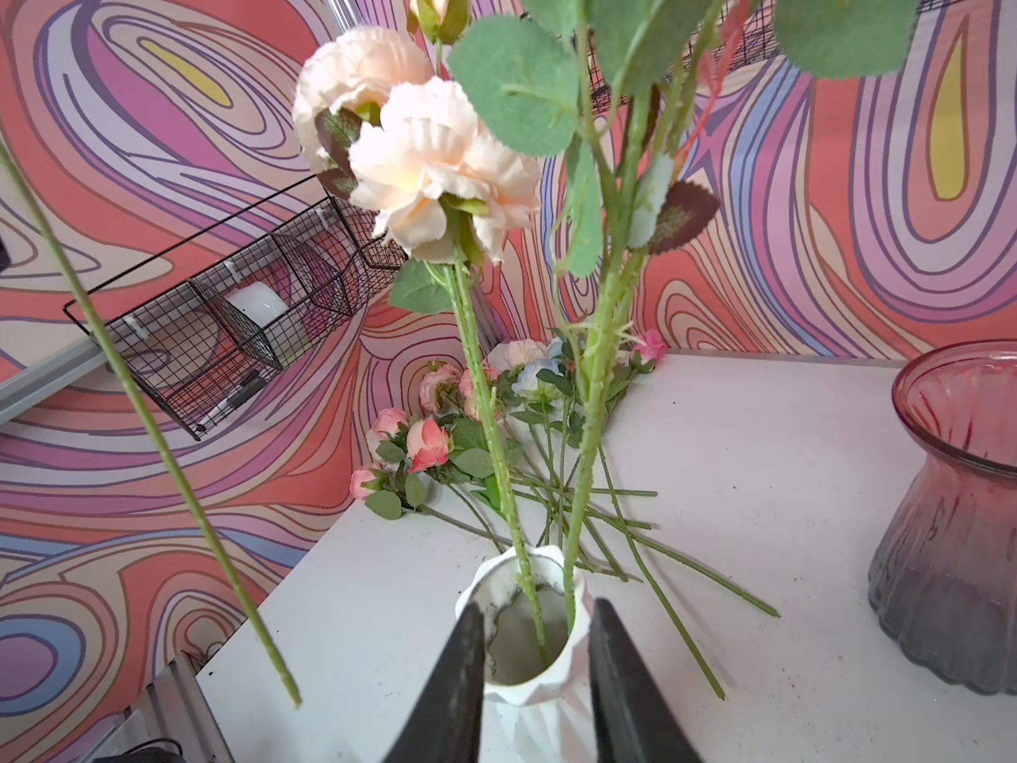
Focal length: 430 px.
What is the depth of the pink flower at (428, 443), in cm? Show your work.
Real size: about 6.4 cm
Edges: (425, 419), (432, 465)
Size in the image = sqrt((432 - 425)^2 + (465 - 419)^2) = 47 px
Depth = focal length * real size / size in the image = 430 * 6.4 / 47 = 58.6 cm
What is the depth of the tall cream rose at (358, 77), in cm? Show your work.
Real size: about 6.0 cm
Edges: (297, 132), (404, 36)
Size in the image = sqrt((404 - 297)^2 + (132 - 36)^2) = 144 px
Depth = focal length * real size / size in the image = 430 * 6.0 / 144 = 17.9 cm
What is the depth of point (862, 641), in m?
0.34
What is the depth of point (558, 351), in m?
0.74
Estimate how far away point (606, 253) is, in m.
0.13
